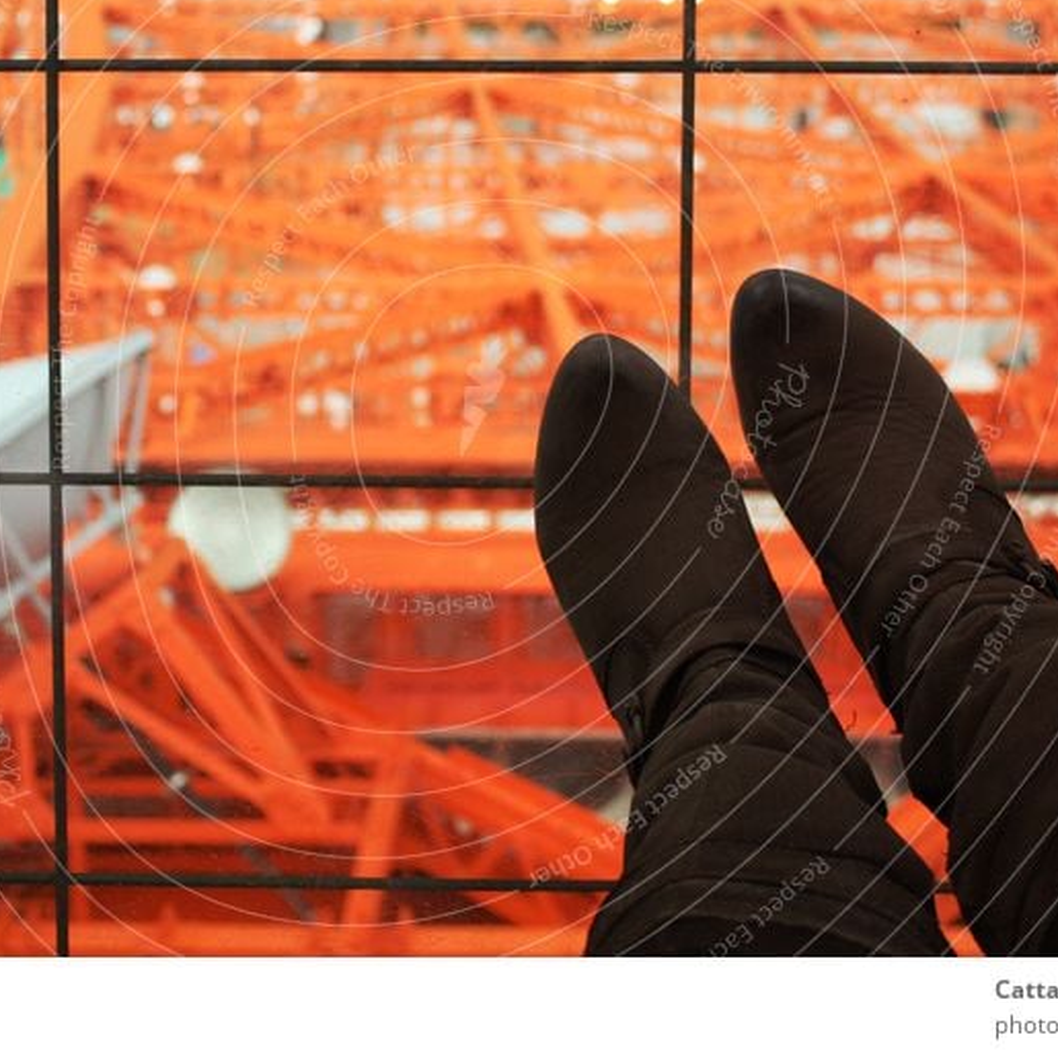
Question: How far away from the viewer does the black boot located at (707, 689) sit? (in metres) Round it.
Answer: around 0.87 m

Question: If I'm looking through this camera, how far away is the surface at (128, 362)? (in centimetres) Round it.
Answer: around 97 cm

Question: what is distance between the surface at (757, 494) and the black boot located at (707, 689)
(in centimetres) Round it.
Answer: around 14 cm

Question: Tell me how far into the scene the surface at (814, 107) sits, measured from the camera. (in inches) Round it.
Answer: around 38 in

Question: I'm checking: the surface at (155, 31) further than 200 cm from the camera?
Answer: no

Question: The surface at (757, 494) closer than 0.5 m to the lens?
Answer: no

